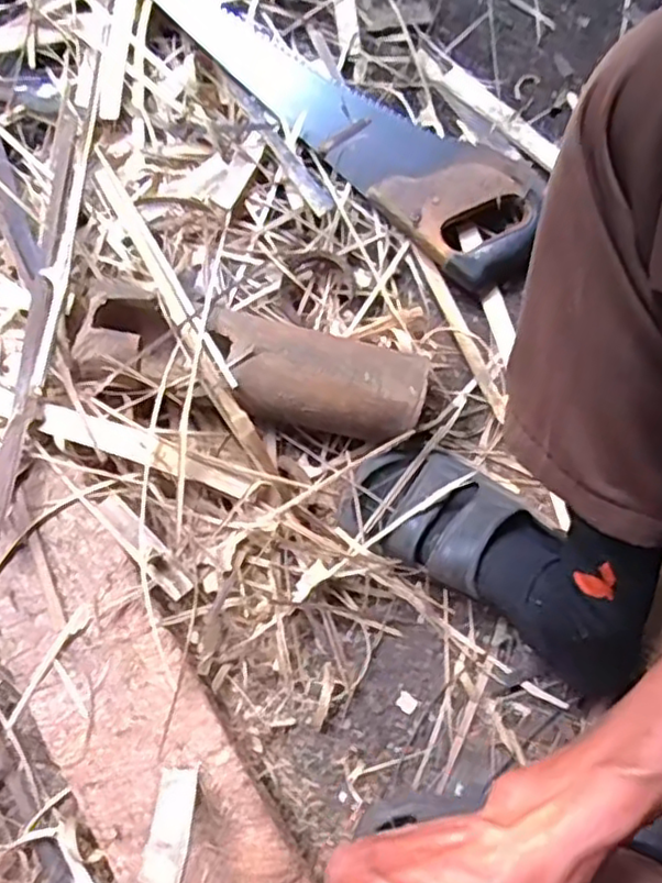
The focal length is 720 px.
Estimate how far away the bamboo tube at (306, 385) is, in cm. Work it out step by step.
Edge pixels: (210, 329), (427, 383)
True size ≈ 19.0 cm
Apparent size = √((427 − 210)² + (383 − 329)²) = 224 px
Depth = focal length × true size ÷ apparent size = 720 × 19.0 ÷ 224 = 61.1 cm
